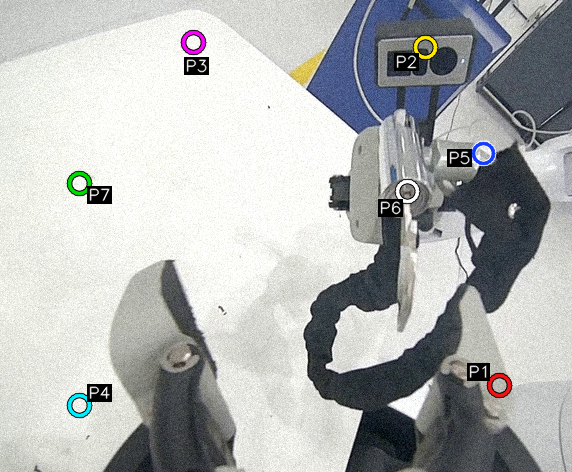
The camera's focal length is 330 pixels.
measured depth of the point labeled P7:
38.3cm
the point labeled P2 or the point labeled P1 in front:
The point labeled P1
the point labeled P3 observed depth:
62.7cm
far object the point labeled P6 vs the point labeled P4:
The point labeled P4
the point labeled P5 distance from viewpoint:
12.7cm
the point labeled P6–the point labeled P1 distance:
7.0cm
